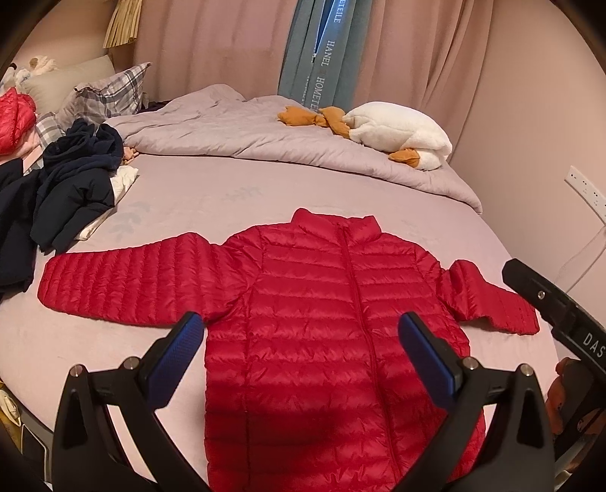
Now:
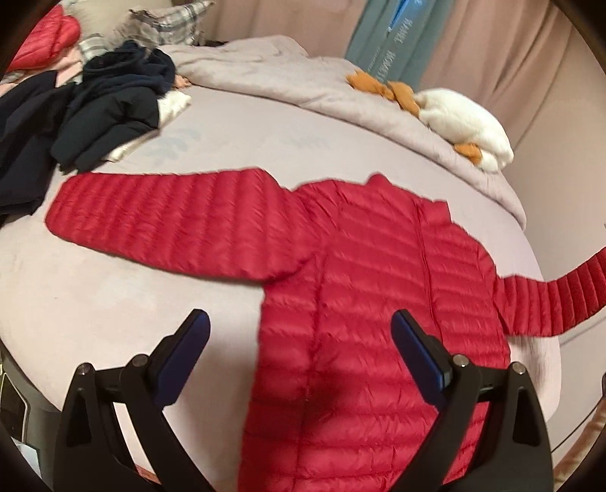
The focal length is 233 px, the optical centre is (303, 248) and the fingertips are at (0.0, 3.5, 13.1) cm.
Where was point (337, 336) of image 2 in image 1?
[264, 357]
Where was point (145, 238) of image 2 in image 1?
[117, 303]
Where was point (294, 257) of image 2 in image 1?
[224, 300]
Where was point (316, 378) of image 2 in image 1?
[251, 391]
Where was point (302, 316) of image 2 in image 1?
[235, 345]
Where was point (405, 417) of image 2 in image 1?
[339, 418]
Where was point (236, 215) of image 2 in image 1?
[177, 275]
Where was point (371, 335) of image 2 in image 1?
[295, 353]
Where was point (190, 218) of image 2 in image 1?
[145, 283]
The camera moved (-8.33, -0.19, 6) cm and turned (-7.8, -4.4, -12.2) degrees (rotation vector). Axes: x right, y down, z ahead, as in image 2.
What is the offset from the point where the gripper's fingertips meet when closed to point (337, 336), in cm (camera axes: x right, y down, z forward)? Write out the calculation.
Same point in image 1: (264, 357)
Lens distortion: too large to triangulate
Depth by eye: about 21.8 cm
Right of the camera: about 3.4 cm
Down from the camera: about 8.8 cm
From the fingertips = (right, down, depth) - fingertips = (3.4, 8.8, 21.8) - (0.0, 3.5, 13.1) = (3.4, 5.3, 8.7) cm
Would the fingertips close on that exact spot? no
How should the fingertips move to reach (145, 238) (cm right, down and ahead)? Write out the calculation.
Same point in image 1: (117, 303)
Lens distortion: too large to triangulate
Depth by eye: about 22.4 cm
Right of the camera: about -18.2 cm
Down from the camera: about -1.1 cm
From the fingertips = (right, down, depth) - fingertips = (-18.2, -1.1, 22.4) - (0.0, 3.5, 13.1) = (-18.2, -4.6, 9.3) cm
Would the fingertips close on that exact spot? no
